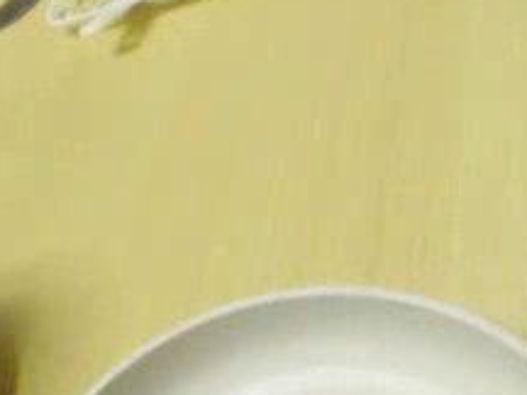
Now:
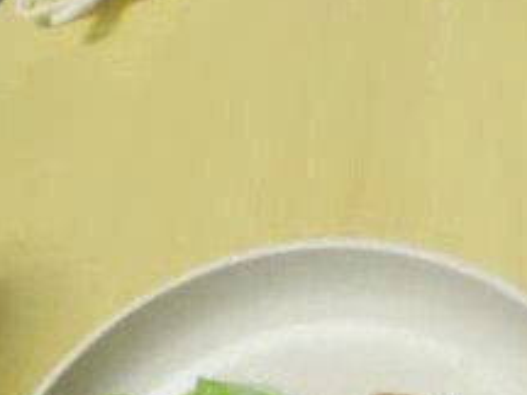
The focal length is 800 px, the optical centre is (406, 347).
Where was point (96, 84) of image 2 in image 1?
[125, 96]
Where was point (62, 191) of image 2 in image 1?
[90, 209]
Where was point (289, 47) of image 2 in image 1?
[317, 65]
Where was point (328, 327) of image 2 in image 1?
[345, 365]
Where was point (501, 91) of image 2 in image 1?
out of view
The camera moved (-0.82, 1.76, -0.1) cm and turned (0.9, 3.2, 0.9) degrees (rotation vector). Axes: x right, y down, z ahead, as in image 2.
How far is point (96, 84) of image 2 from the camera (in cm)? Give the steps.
Same point in image 1: (125, 96)
Lens distortion: too large to triangulate
Estimated depth ≈ 38.6 cm
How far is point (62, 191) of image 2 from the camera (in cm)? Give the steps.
Same point in image 1: (90, 209)
Lens distortion: too large to triangulate
Estimated depth ≈ 34.6 cm
